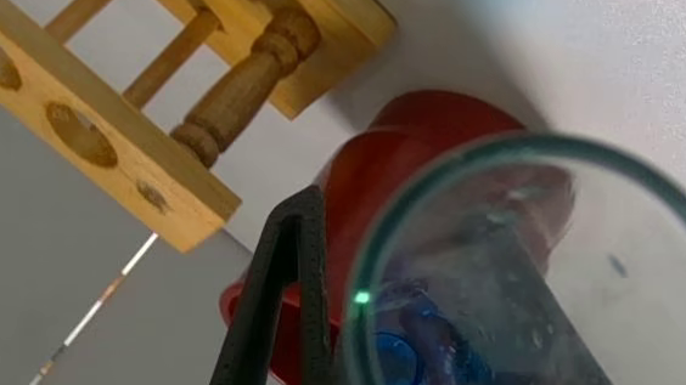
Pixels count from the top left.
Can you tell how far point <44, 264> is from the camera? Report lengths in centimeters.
38.1 cm.
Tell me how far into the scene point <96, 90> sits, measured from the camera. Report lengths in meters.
0.187 m.
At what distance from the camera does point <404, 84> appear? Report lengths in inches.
10.1 in.
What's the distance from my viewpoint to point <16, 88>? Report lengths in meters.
0.200 m.
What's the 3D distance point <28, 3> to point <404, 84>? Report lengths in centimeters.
19.1 cm.
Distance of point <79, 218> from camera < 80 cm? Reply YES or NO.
YES.
